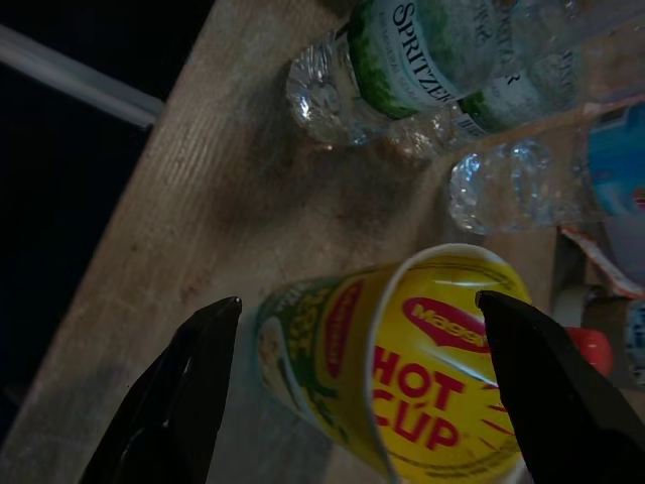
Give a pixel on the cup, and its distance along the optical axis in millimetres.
(392, 363), 163 mm
